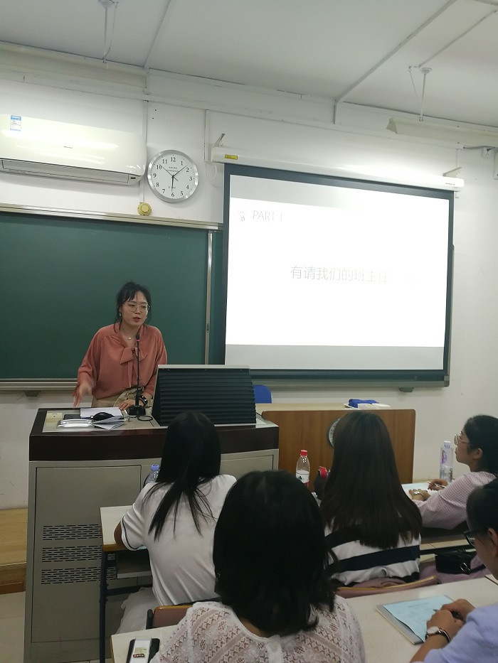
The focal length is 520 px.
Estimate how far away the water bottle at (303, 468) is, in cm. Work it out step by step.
Opposite edges: (304, 449), (302, 483)
Physical size ~ 14.5 cm
Size in pixels = sqrt((304 - 302)**2 + (483 - 449)**2) = 34 px
Depth = focal length * physical size / size in pixels = 520 * 14.5 / 34 = 221.8 cm
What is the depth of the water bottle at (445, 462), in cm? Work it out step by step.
Opposite edges: (448, 440), (446, 482)
Physical size ~ 20.5 cm
Size in pixels = sqrt((448 - 446)**2 + (482 - 440)**2) = 42 px
Depth = focal length * physical size / size in pixels = 520 * 20.5 / 42 = 253.8 cm
